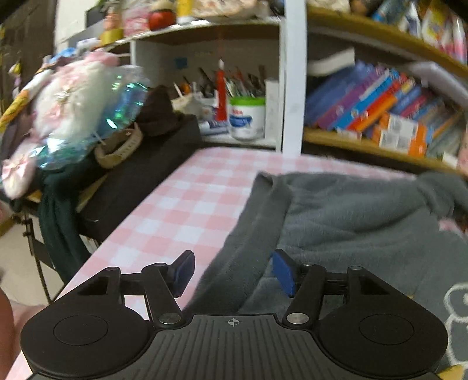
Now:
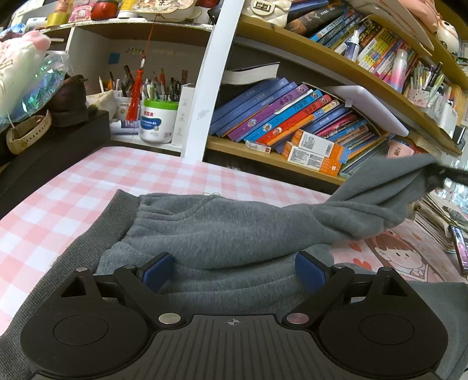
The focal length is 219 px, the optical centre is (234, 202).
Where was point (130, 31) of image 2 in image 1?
[194, 35]
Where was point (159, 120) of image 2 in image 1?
[250, 117]
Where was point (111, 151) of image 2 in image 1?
[209, 154]
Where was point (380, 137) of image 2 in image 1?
[456, 113]
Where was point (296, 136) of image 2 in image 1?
[383, 119]
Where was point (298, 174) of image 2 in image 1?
[389, 159]
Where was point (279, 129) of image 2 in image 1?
[366, 113]
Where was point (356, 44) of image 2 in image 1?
[416, 18]
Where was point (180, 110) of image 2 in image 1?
[269, 105]
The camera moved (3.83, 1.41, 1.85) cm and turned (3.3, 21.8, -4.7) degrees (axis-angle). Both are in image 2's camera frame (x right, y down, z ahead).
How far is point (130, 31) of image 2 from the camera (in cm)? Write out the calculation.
Same point in image 1: (194, 35)
Lens distortion: too large to triangulate
Estimated depth ≈ 41.5 cm
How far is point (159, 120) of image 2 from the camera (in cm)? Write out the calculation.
Same point in image 1: (250, 117)
Lens distortion: too large to triangulate
Estimated depth ≈ 45.3 cm
